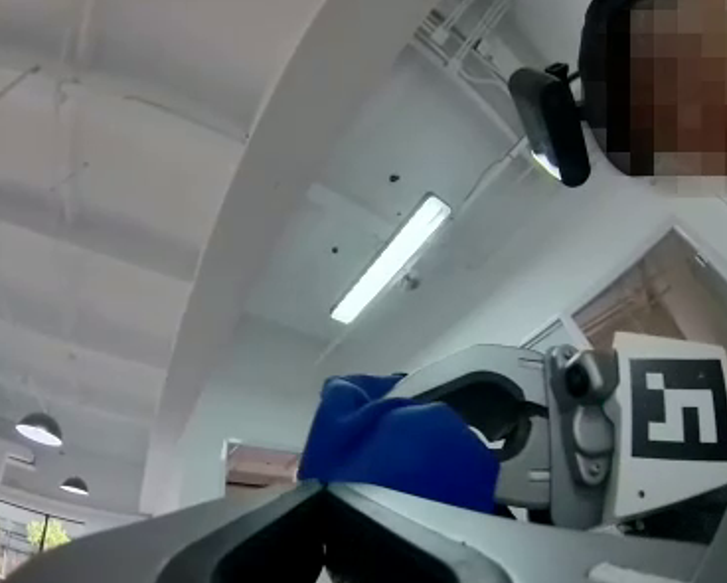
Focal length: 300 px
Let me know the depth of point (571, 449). 13cm
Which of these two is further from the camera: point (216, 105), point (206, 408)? point (206, 408)
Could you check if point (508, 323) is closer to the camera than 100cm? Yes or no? no
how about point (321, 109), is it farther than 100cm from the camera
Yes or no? no
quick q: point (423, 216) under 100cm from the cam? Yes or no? no
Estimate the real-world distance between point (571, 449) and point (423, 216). 187cm
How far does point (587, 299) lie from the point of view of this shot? 182cm
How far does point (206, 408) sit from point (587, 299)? 326cm
